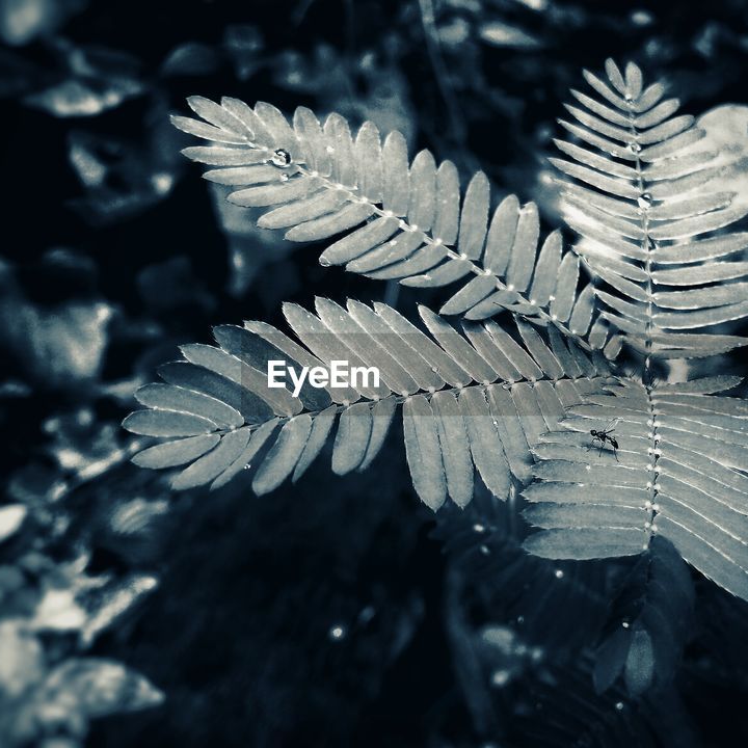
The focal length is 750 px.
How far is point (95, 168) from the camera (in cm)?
10.4
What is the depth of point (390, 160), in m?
0.096
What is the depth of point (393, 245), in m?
0.095
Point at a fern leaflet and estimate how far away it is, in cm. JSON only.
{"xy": [418, 379], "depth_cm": 9.0}
